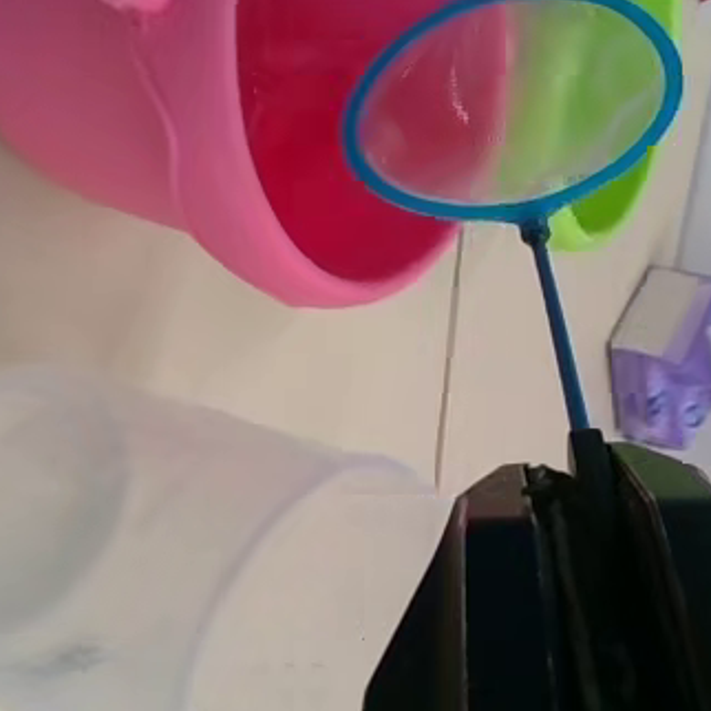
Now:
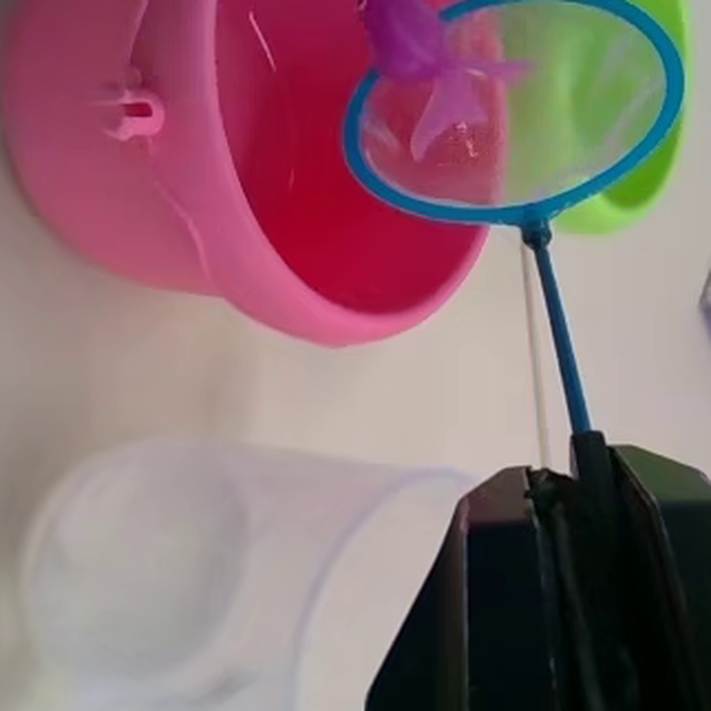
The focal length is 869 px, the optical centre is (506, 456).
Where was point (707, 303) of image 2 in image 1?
[612, 347]
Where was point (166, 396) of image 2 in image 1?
[68, 322]
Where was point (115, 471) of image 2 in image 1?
out of view
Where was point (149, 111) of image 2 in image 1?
out of view
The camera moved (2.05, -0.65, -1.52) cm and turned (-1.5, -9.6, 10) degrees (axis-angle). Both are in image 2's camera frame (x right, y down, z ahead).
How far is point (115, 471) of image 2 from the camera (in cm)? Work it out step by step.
Match in image 1: out of view, so can't triangulate
Estimated depth ≈ 25.4 cm
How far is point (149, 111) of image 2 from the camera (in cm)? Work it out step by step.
Match in image 1: out of view, so can't triangulate
Estimated depth ≈ 17.1 cm
